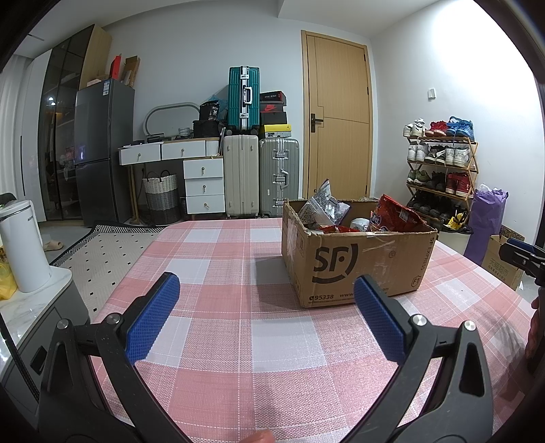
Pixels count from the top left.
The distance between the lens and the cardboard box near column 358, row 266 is 23.4 centimetres.
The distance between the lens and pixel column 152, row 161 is 184.0 centimetres.
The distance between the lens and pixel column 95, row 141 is 166.9 centimetres.
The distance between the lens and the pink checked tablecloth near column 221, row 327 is 23.3 centimetres.
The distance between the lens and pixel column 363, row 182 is 273.6 centimetres.
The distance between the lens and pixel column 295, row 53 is 211.3 centimetres.
